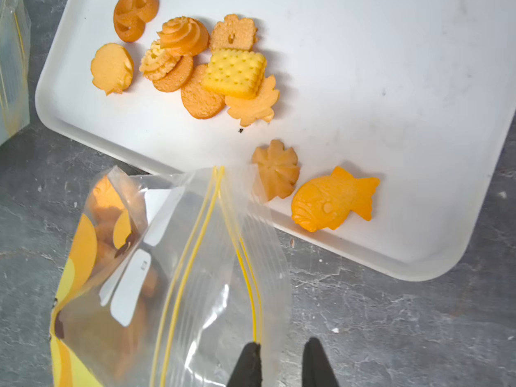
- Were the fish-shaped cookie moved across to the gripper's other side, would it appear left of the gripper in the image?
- yes
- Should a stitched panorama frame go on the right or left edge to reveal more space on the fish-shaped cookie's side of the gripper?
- right
